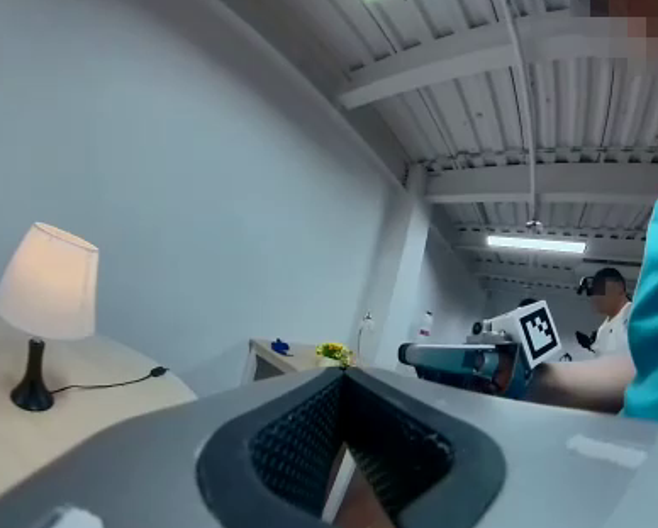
Check if pixel (x=502, y=391) is closer to camera than pixel (x=438, y=421).
=> no
Find out if pixel (x=475, y=382) is farther than 400 millimetres from the camera
=> no
What's the distance from my viewpoint to pixel (x=467, y=442)? In millimetres, please. A rough figure will do.
=> 53
